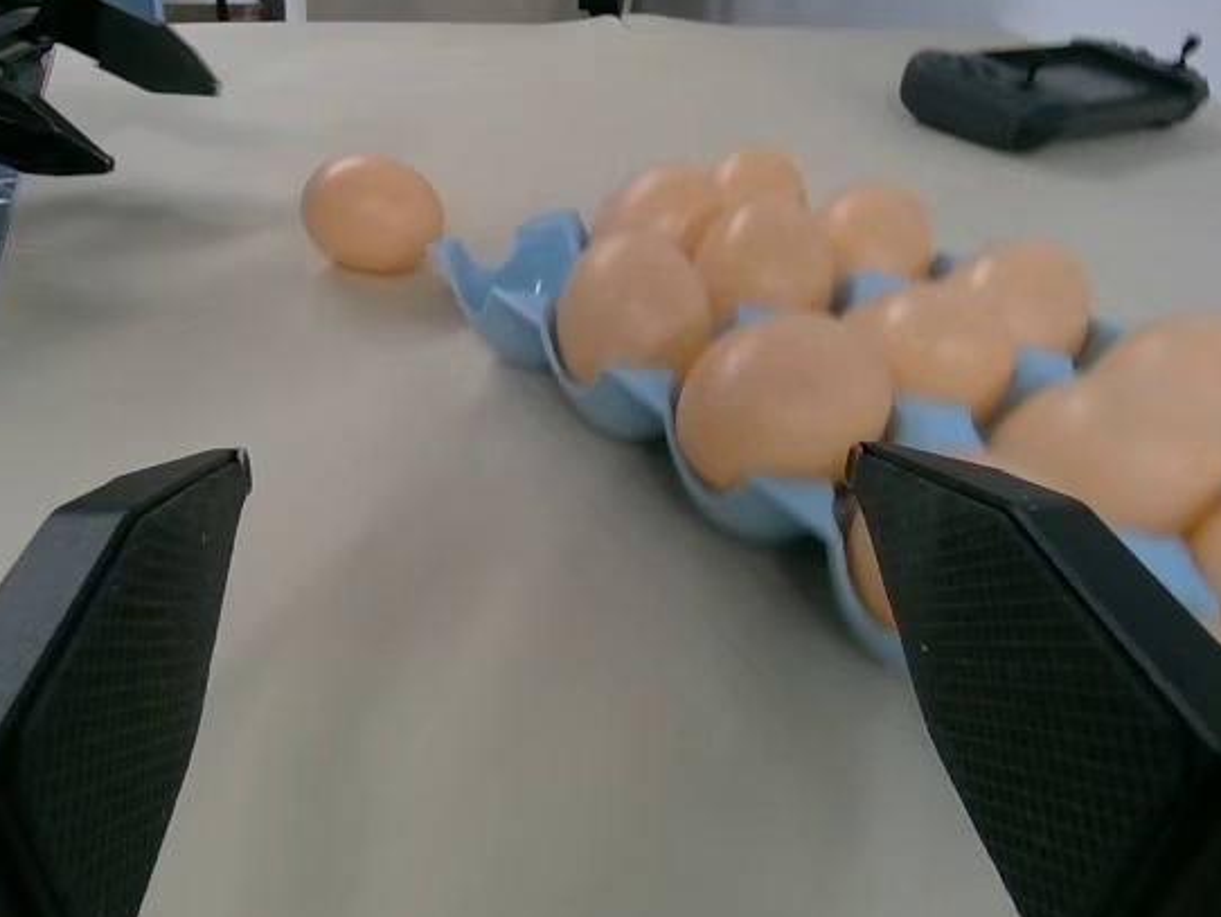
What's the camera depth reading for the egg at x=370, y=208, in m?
Roughly 0.313 m.
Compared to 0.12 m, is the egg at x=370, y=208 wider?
nope
